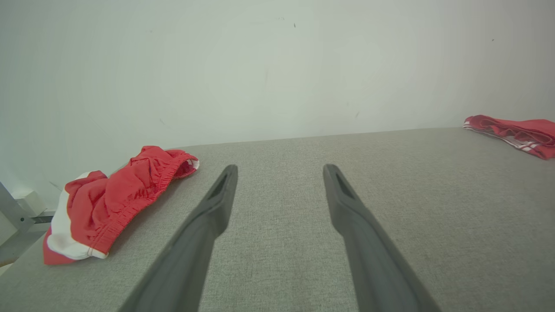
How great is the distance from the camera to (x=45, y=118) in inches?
23.47

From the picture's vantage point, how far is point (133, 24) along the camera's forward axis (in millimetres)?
506

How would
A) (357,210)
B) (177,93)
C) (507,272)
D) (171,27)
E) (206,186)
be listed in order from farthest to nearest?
(177,93), (171,27), (206,186), (507,272), (357,210)

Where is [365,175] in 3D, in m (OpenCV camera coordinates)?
(0.134, 0.016, 0.322)

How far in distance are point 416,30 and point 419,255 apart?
59.8 centimetres

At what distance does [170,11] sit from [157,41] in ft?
0.256

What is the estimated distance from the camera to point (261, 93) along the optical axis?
1.950ft

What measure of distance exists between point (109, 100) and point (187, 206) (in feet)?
1.688

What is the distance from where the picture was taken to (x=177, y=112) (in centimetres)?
60.6

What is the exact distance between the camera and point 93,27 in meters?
0.503

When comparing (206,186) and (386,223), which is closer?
(386,223)

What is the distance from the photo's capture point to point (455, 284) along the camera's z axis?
185mm

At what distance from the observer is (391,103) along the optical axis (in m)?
0.624

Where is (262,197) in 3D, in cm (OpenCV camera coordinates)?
(-2.0, 4.6, 29.4)

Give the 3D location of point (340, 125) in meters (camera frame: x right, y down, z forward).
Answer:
(0.193, -0.120, 0.649)

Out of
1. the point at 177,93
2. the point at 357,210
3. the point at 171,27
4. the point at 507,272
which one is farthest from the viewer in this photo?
the point at 177,93

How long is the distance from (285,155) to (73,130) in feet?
2.224

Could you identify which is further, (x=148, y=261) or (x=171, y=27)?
(x=171, y=27)

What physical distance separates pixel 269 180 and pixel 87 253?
0.763ft

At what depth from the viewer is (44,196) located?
2.358 ft

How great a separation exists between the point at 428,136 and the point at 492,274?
0.331 metres

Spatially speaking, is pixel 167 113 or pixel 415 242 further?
pixel 167 113

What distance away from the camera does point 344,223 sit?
0.294 ft
